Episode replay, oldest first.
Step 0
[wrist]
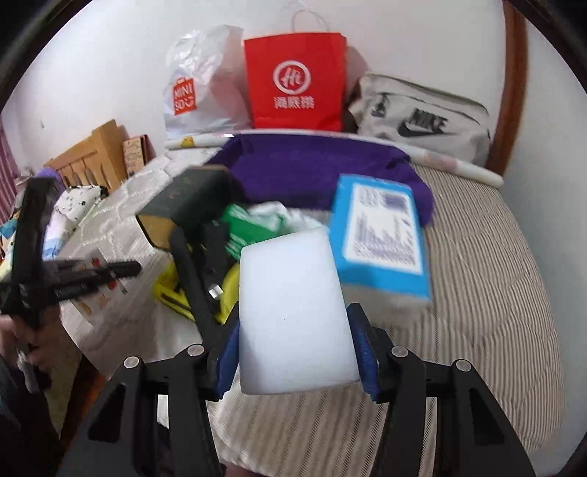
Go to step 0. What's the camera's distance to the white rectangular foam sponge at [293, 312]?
Roughly 9.4 centimetres
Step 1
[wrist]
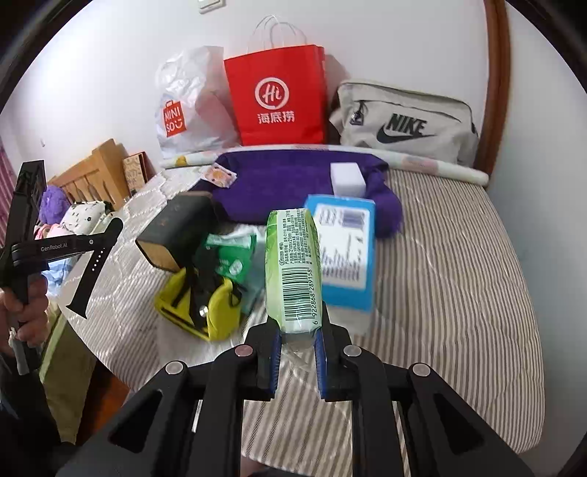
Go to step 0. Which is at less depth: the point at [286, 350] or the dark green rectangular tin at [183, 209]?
The point at [286, 350]
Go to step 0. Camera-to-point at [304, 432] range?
Roughly 13.0 centimetres
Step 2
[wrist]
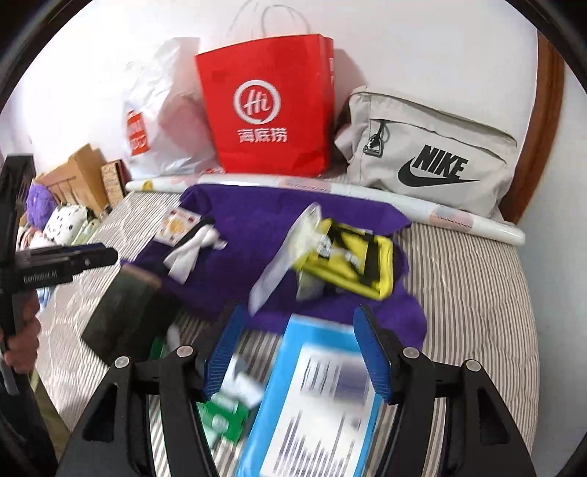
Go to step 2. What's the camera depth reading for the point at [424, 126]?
Roughly 27.3 centimetres
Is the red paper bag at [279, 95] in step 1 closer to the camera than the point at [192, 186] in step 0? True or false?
False
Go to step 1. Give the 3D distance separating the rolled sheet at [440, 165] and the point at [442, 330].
Roughly 36.9 centimetres
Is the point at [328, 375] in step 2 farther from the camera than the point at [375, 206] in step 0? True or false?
False
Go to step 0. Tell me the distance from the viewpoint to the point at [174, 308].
Roughly 18.7 centimetres
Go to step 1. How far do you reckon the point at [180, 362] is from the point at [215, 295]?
Roughly 15.9 centimetres
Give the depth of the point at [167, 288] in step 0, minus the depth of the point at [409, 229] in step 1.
-12.3 centimetres
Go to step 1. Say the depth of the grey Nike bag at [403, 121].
Roughly 39.4 centimetres
